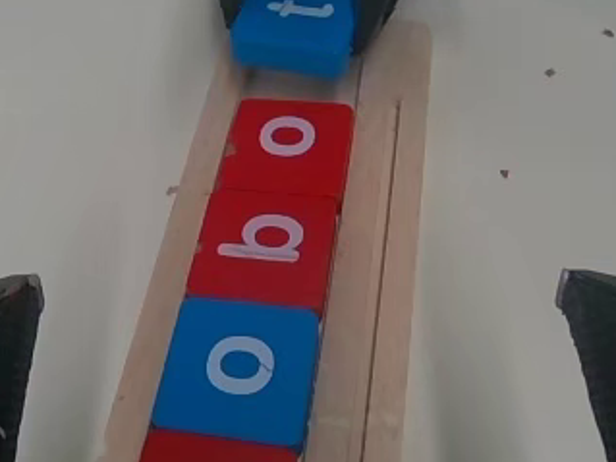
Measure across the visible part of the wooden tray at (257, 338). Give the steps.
Physical size ≈ 5.8 cm
Opposite edges: (138, 327), (407, 354)
Apparent size = √((407 - 138)² + (354 - 327)²) = 270 px
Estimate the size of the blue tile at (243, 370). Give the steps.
Physical size ≈ 2.8 cm
Opposite edges: (167, 358), (312, 381)
Apparent size = √((312 - 167)² + (381 - 358)²) = 147 px
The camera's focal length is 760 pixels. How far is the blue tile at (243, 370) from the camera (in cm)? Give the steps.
Depth = focal length × physical size / apparent size = 760 × 2.8 / 147 = 14.5 cm
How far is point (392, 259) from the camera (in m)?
0.170
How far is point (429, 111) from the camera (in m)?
0.206
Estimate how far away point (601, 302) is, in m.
0.092
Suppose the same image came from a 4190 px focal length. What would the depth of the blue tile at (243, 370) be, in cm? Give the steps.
Depth = focal length × physical size / apparent size = 4190 × 2.8 / 147 = 79.8 cm
